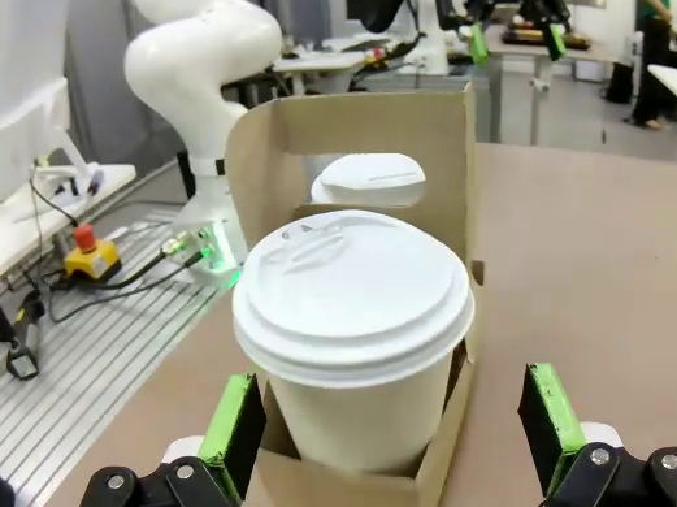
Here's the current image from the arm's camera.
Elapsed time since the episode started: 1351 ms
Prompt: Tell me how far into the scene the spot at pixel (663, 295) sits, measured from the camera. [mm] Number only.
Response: 378

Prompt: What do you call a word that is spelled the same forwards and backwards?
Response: A word spelled the same forwards and backwards is called a palindrome.

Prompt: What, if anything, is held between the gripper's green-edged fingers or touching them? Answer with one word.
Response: Nothing

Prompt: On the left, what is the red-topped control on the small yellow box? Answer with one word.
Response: Button

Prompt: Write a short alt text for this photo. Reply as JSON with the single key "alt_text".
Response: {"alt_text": "Robot gripper with green-edged fingers approaching lidded cups in a cardboard holder on a table"}

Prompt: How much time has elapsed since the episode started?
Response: 1351 ms have elapsed since the episode started.

